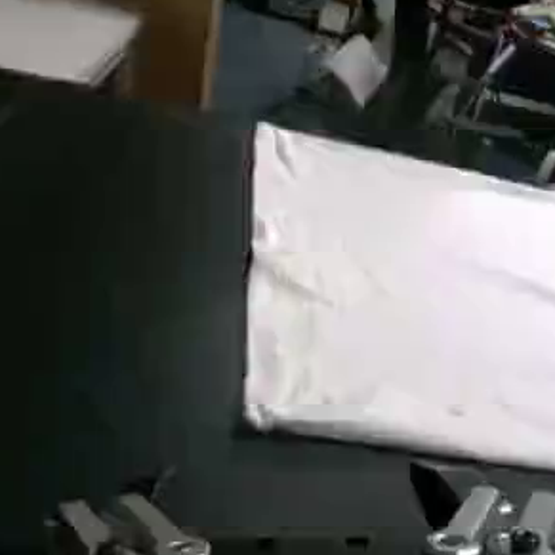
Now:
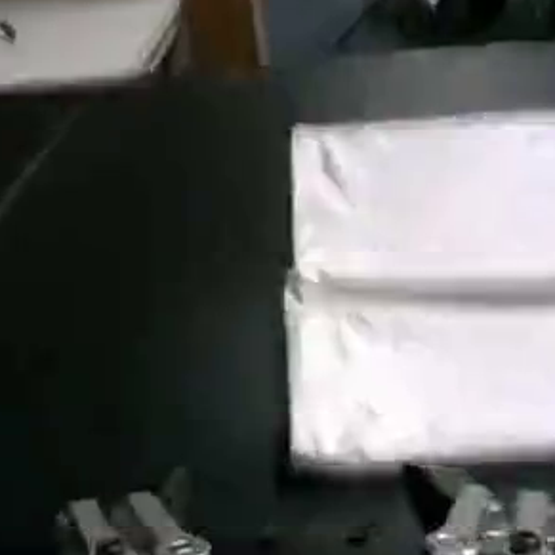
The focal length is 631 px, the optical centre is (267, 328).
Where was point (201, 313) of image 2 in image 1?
[115, 331]
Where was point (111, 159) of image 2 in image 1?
[46, 159]
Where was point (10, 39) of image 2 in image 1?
out of view
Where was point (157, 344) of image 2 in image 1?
[66, 350]
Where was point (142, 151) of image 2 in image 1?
[79, 160]
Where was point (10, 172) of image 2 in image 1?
out of view
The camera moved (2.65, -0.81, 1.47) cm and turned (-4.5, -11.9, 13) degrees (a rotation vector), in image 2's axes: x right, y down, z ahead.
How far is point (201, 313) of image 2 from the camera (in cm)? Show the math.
In image 1: (115, 331)
Lens distortion: small
Without the rotation = (115, 331) rotated by (4.5, 11.9, -13) degrees = (247, 301)
Parallax in x = 247 − 201 = 46 px
Pixels from centre = 247 − 267 = -20 px
Depth = (focal length × move right − pixels from centre × move ahead) / parallax = (631 × 2.65 − (-20) × 1.47) / 46 = (1672.15 − (-29.4)) / 46 = 1701.55 / 46 = 37.0 cm
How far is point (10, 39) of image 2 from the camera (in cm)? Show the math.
In image 1: out of view, so can't triangulate
Estimated depth ≈ 92.0 cm
